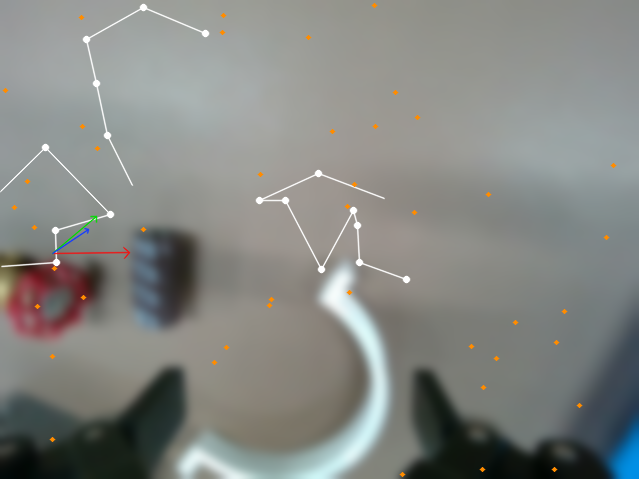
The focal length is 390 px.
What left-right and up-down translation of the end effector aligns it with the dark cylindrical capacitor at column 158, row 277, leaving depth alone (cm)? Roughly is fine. left 9, up 3
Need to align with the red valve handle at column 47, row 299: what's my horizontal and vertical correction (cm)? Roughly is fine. left 16, up 2
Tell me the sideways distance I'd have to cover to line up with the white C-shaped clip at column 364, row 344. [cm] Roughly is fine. right 4
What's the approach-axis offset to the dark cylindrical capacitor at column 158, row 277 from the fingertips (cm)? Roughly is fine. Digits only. 8
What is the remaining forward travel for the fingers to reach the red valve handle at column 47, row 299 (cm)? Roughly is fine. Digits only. 8
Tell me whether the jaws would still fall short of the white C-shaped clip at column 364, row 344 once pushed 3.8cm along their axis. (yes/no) yes
